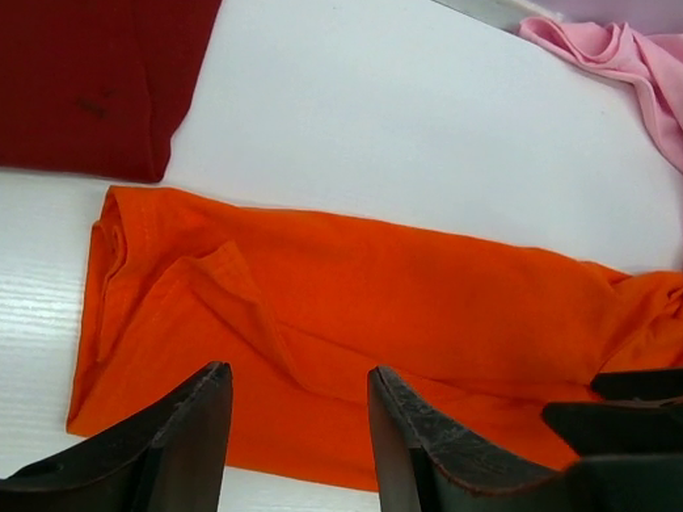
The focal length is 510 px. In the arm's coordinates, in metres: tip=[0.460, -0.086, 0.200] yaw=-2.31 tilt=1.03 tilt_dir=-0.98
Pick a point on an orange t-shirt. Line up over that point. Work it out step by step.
Orange t-shirt: pixel (307, 301)
Going straight down, the gripper lands at: (205, 367)
Offset right in the picture ≈ 0.064 m
Offset up in the picture ≈ 0.042 m
Picture right, in the arm's axes = (cos(yaw), sin(yaw)) = (cos(-2.31), sin(-2.31)) = (-0.674, -0.739)
Picture up, in the arm's axes = (-sin(yaw), cos(yaw)) = (0.739, -0.674)
Move = offset right * picture right + offset up * picture up = 0.064 * (-0.674, -0.739) + 0.042 * (0.739, -0.674) = (-0.012, -0.076) m
Goal = tip + move = (0.460, -0.086) + (-0.012, -0.076) = (0.448, -0.162) m
Length of the move = sqrt((-0.012)^2 + (-0.076)^2) = 0.077 m
Lined up already (within 0.02 m)? 0.077 >= 0.02, so no
